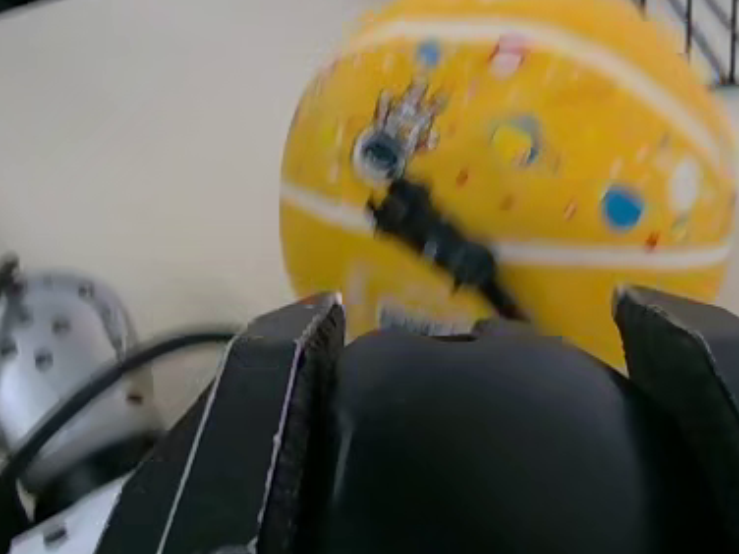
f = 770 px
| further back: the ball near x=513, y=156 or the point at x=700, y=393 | The ball near x=513, y=156. |
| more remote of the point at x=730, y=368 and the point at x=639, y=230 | The point at x=639, y=230. |
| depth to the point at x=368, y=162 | 25.3 cm. |
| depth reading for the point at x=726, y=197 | 25.8 cm. |
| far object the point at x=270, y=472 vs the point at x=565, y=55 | The point at x=565, y=55. |
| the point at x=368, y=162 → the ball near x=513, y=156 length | 4.8 cm. |
